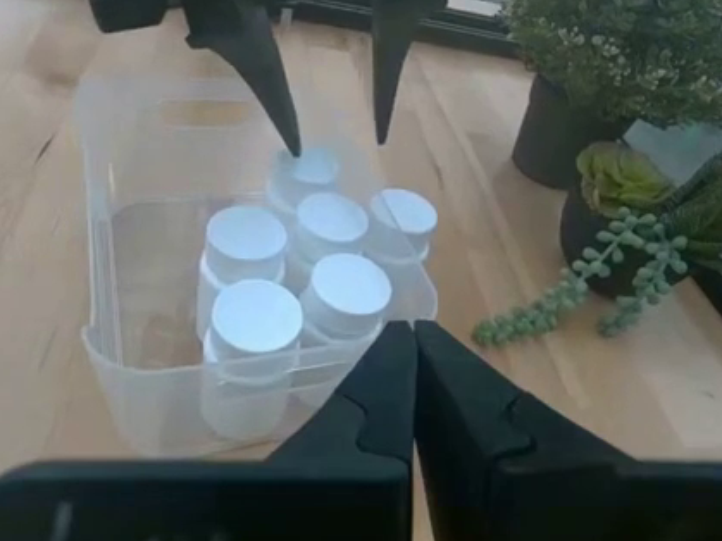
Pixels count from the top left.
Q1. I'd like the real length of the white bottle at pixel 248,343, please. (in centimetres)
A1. It's 6.7 centimetres long.

